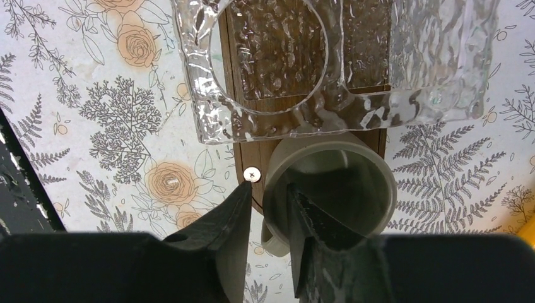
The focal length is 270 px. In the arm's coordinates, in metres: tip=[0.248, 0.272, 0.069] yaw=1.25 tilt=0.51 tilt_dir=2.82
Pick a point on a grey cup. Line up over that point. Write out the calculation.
Grey cup: pixel (343, 184)
Spot straight below the gripper: (268, 188)
Offset right in the image ≈ 0.046 m
Offset up in the image ≈ -0.010 m
Image right, in the arm's axes = (cos(yaw), sin(yaw)) = (cos(1.25), sin(1.25)) = (0.315, 0.949)
Image up, in the arm's axes = (-sin(yaw), cos(yaw)) = (-0.949, 0.315)
Move = offset right × image right + offset up × image up = 0.046 × (0.315, 0.949) + (-0.010) × (-0.949, 0.315) = (0.024, 0.041) m
New position = tip + move = (0.248, 0.272) + (0.024, 0.041) = (0.272, 0.313) m
Distance to move = √(0.024² + 0.041²) = 0.048 m
Lined up before the move (within 0.02 m)? 0.048 ≥ 0.02, so no
